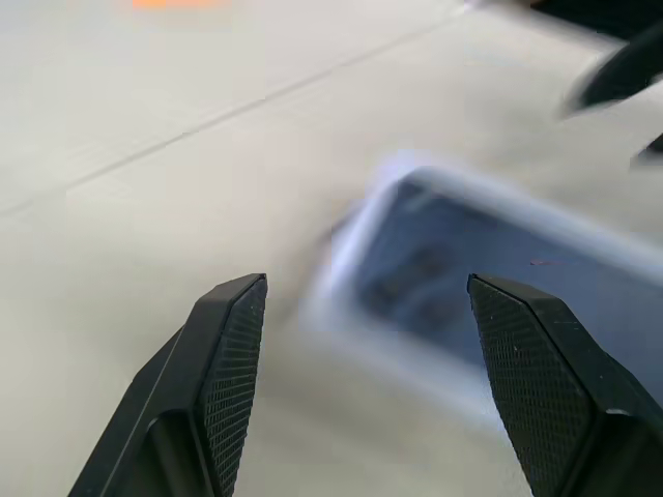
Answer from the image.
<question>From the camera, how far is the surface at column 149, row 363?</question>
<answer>6.5 centimeters.</answer>
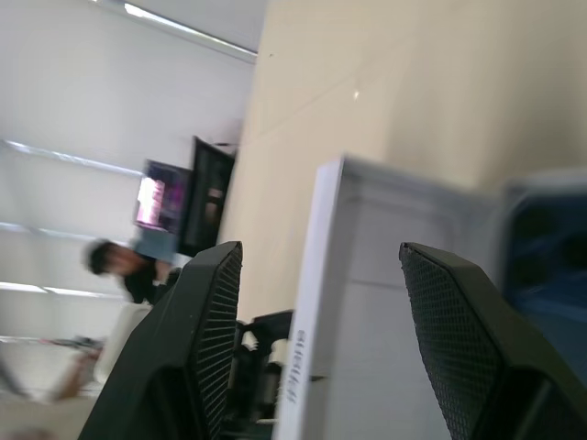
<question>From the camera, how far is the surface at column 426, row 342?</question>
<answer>8.4 centimeters.</answer>
